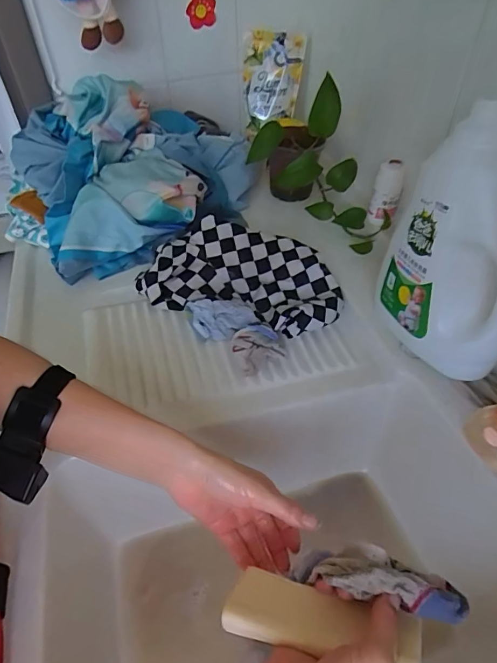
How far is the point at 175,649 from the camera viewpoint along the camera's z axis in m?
0.494

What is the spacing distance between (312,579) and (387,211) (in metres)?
0.567

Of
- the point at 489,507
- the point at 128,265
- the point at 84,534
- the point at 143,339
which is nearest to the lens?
the point at 489,507

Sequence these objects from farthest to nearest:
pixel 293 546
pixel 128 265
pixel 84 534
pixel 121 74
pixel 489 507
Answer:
1. pixel 121 74
2. pixel 128 265
3. pixel 84 534
4. pixel 489 507
5. pixel 293 546

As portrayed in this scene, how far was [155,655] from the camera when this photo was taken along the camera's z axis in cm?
48.7

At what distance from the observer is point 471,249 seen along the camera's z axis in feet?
1.460

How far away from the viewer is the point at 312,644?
0.281 meters

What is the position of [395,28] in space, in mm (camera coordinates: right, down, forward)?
(217, -450, 637)

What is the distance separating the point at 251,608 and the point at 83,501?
291 millimetres

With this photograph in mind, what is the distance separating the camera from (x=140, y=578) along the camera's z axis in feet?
1.706

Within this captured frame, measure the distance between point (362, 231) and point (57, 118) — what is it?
0.558m

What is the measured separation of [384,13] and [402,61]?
0.151 m

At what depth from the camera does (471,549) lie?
0.472 meters

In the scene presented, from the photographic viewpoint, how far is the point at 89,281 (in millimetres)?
667

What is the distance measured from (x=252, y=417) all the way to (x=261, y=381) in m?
0.048

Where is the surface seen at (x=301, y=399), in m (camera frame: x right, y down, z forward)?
(0.064, 0.081, 0.527)

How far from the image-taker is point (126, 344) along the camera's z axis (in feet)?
1.908

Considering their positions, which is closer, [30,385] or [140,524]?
[30,385]

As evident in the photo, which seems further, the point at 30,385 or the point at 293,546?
the point at 293,546

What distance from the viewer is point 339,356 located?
58.0cm

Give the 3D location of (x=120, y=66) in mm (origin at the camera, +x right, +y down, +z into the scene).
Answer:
(-278, -575, 913)

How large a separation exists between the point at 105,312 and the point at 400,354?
0.403 meters
